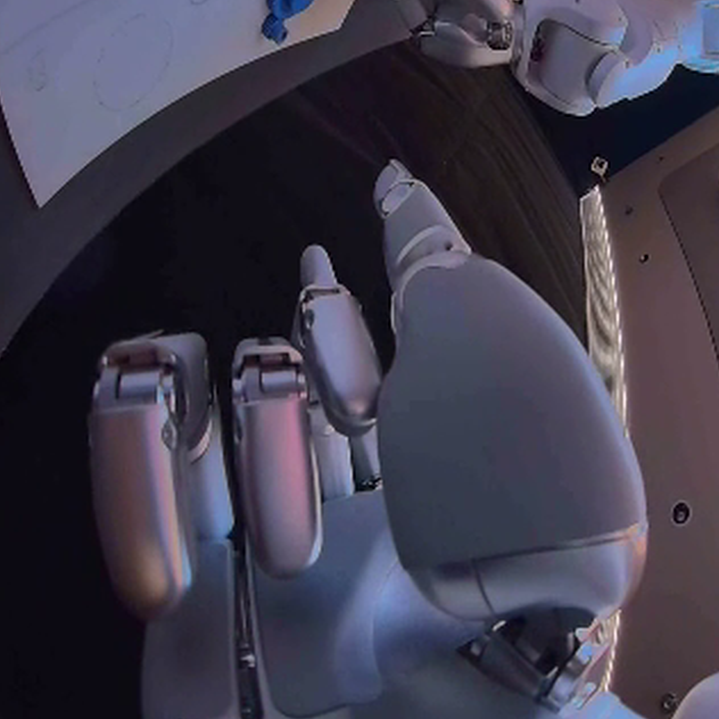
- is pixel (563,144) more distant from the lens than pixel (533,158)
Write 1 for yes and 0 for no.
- 1
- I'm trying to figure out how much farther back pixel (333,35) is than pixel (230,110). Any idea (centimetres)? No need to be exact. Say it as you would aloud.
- five centimetres
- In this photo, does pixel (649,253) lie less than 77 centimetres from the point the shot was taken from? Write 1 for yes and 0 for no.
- 0
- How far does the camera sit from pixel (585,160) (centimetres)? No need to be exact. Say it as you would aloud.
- one hundred ninety-three centimetres
